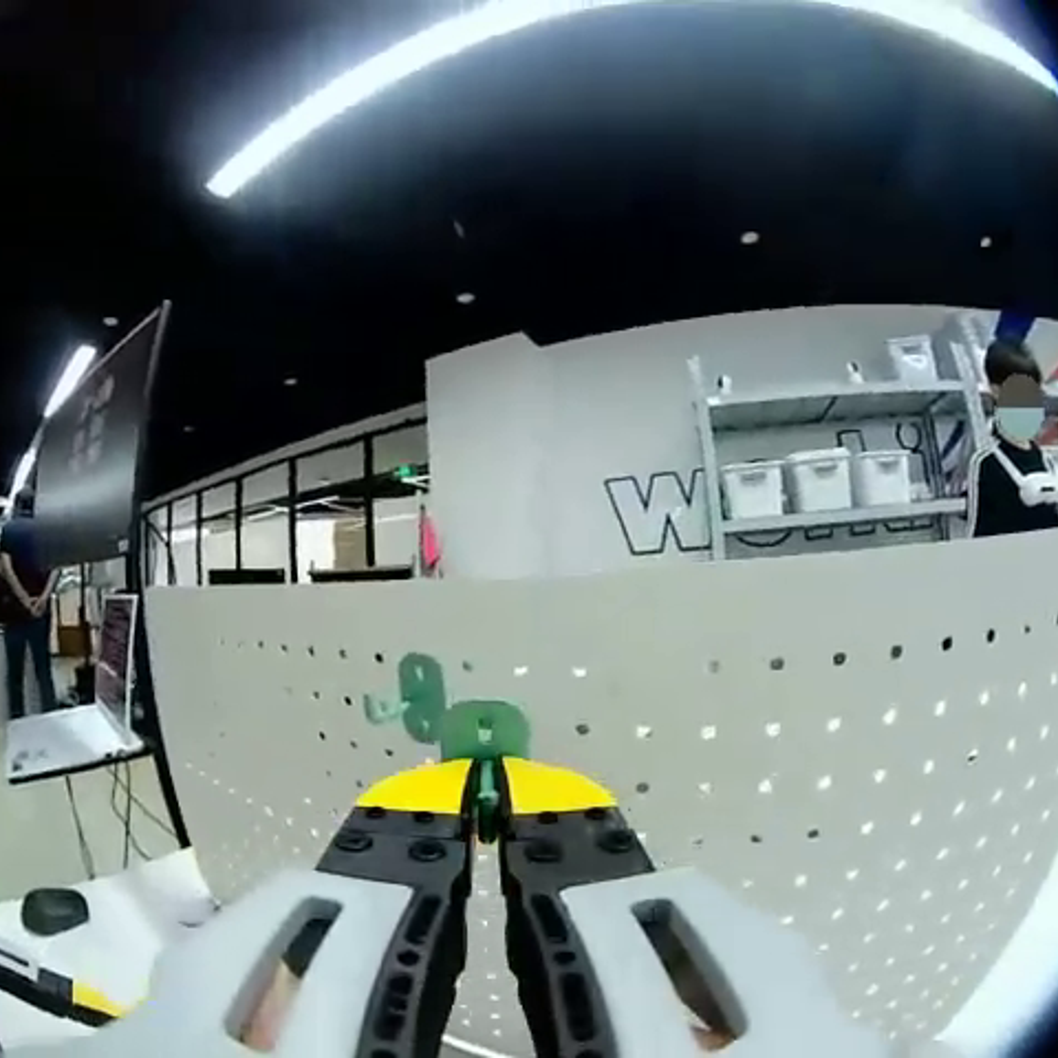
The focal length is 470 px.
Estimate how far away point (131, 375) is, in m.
0.509
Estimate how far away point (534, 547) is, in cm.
266.7
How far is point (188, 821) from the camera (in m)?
0.354
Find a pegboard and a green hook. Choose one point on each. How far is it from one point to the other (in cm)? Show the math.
Pegboard: at (805, 706), depth ~ 13.6 cm
Green hook: at (452, 717), depth ~ 12.4 cm
Gap across the image ~ 13.1 cm
Depth gap = 13.6 - 12.4 = 1.2 cm
Total distance = sqrt(gap across the image**2 + depth gap**2) = sqrt(13.1**2 + 1.2**2) = 13.2 cm
